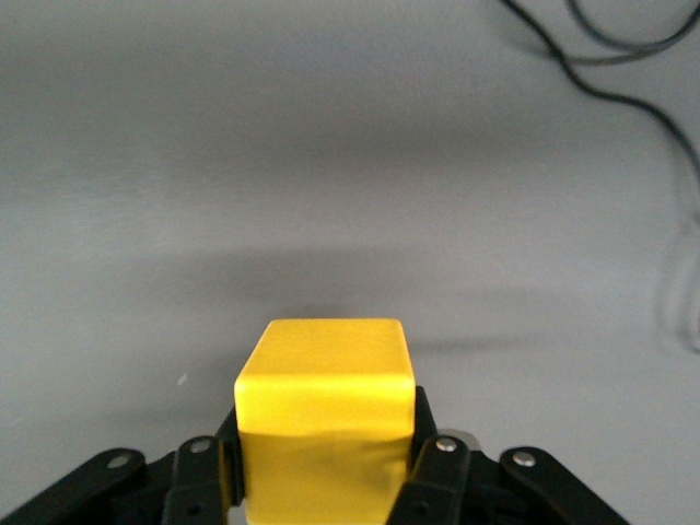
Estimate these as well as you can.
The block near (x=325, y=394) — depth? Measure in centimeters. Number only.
11.6
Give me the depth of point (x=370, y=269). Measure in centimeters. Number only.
26.6
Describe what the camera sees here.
A yellow block with rounded edges sits between the black fingers of a gripper at the bottom of the view. Behind it is a plain grey surface with soft shadows, and a dark cable curves across the upper right.
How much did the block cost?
The photo doesn't show its price, so I can't tell.
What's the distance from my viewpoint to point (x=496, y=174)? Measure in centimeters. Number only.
25.4
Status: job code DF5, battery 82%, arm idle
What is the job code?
DF5
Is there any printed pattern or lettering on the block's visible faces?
No, they're plain
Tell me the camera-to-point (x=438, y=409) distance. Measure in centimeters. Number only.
27.9
